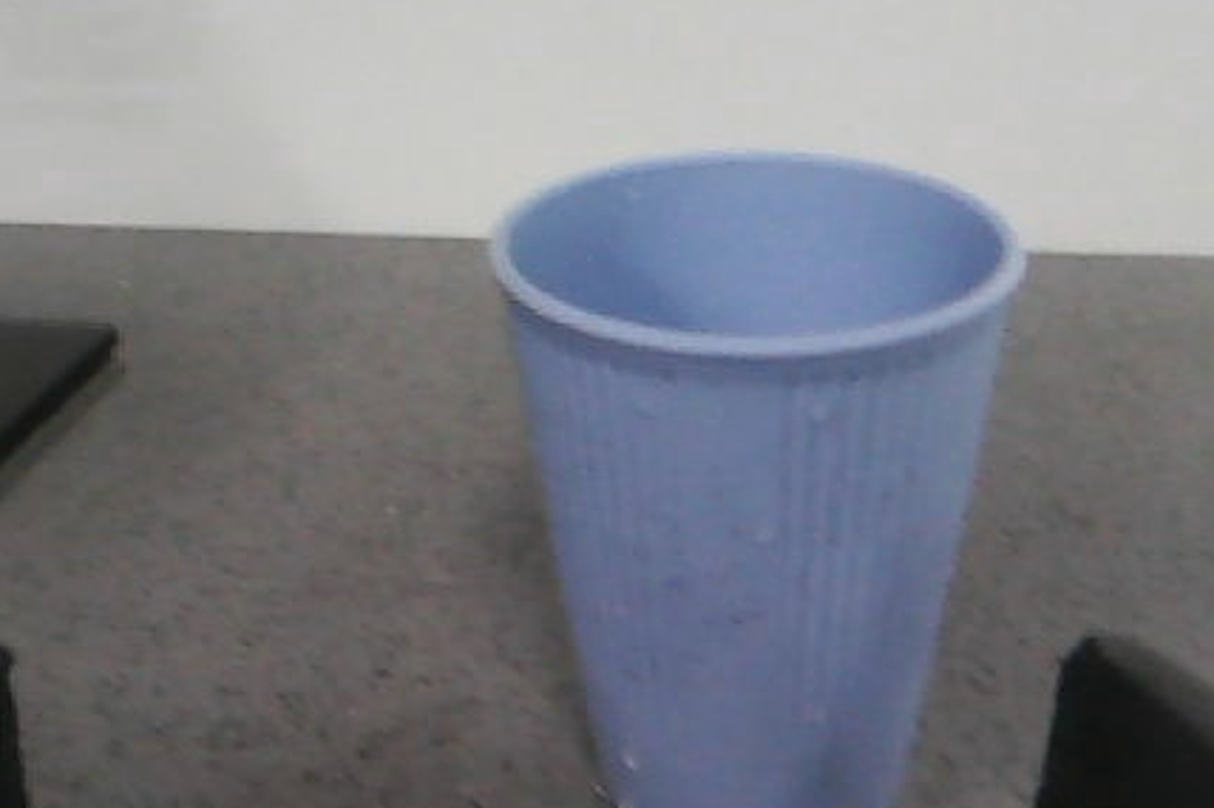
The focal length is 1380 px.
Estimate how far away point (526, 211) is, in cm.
23.7
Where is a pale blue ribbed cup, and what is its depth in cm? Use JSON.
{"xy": [764, 650], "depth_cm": 21.1}
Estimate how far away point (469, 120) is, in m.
0.499
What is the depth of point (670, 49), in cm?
47.4
